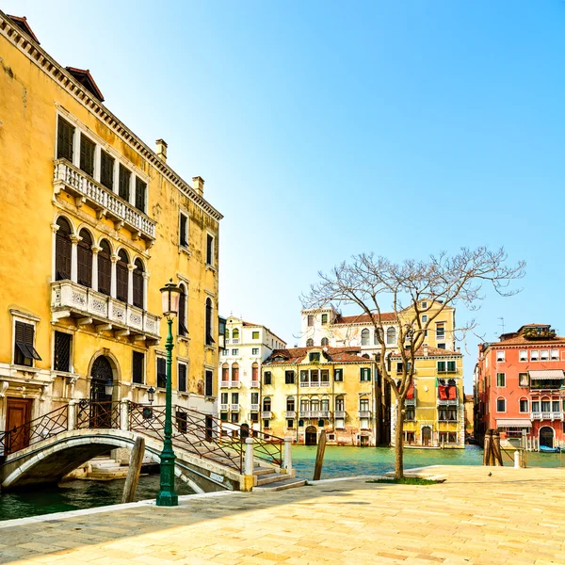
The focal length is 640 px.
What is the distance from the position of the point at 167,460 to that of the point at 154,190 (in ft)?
56.3

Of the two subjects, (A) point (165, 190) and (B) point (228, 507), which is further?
(A) point (165, 190)

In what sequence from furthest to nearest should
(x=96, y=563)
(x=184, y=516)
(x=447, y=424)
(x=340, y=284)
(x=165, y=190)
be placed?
(x=447, y=424), (x=165, y=190), (x=340, y=284), (x=184, y=516), (x=96, y=563)

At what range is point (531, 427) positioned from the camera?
59.7 meters

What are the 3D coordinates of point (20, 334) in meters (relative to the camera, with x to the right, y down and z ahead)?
(-7.57, 1.51, 18.53)

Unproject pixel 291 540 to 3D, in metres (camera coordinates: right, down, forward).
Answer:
(0.12, 3.40, 8.47)

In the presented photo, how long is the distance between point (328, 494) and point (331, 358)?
50589mm

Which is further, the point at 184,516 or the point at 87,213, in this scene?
the point at 87,213

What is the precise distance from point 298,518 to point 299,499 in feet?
9.61

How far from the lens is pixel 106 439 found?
57.3ft

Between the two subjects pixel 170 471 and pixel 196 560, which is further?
pixel 170 471

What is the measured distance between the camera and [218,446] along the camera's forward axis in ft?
63.1

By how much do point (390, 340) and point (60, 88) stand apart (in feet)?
182

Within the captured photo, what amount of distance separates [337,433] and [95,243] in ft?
148

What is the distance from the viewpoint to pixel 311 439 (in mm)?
64188

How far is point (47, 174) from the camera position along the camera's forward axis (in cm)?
2019

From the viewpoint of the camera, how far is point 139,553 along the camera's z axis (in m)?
7.40

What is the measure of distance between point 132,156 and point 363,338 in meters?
51.8

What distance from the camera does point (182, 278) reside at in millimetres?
29141

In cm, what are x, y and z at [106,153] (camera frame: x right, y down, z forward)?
(-650, -479, 2378)

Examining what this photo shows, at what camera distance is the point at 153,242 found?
2645 centimetres

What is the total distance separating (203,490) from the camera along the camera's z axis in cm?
1609

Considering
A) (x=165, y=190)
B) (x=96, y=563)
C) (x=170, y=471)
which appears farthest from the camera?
(x=165, y=190)
